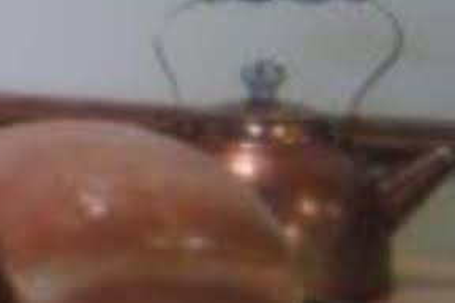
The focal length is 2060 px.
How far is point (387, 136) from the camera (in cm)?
145.3
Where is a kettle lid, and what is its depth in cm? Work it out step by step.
Position in the image: (267, 111)
Endpoints: (218, 106), (332, 125)
Apparent size = sqrt((332 - 218)^2 + (125 - 106)^2) = 116 px
Physical size: about 6.3 cm
Depth = focal length * physical size / apparent size = 2060 * 6.3 / 116 = 111.9 cm
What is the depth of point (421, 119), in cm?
144.6
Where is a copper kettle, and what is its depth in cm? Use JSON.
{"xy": [319, 164], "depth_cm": 107.9}
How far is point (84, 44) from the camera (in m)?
1.617
